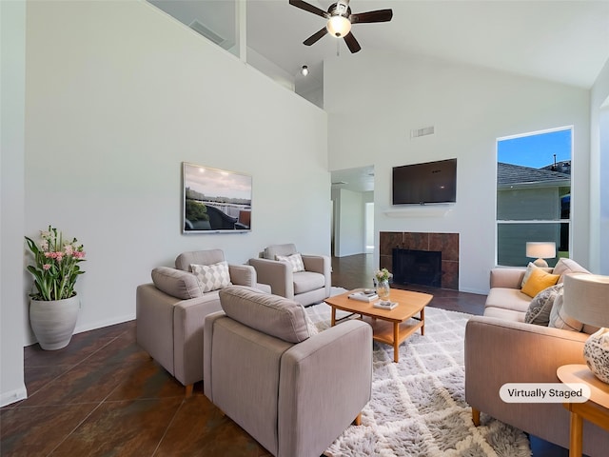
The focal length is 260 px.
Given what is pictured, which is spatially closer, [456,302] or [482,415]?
[482,415]

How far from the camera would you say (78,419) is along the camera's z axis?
1.60m

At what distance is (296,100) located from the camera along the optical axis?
5.60 m

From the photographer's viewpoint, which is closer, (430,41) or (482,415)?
(482,415)

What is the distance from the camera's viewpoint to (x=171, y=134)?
11.8 ft

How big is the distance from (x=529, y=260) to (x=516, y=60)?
9.73 feet

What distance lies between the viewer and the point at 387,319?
2.26 meters

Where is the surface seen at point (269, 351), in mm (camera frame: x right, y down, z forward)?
(-162, 575, 1230)

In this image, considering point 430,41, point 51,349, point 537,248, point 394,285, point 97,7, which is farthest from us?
point 394,285

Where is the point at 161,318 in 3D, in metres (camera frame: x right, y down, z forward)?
(-1.07, 0.67, 1.98)

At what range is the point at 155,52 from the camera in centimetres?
342

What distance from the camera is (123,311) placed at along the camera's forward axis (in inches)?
125

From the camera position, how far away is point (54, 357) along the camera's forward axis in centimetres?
232

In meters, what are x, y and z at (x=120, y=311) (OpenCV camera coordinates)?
(-2.20, 0.99, 3.15)

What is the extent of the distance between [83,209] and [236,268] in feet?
5.74

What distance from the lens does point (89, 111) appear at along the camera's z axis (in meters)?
2.90

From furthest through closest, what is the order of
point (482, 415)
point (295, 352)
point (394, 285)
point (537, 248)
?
point (394, 285) > point (537, 248) > point (482, 415) > point (295, 352)

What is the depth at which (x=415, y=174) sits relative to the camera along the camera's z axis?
5078 millimetres

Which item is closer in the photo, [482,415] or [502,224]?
[482,415]

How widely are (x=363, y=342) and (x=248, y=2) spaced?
587cm

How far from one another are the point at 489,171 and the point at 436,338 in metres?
3.16

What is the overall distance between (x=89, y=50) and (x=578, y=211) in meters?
6.45

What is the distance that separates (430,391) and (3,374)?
9.32 feet
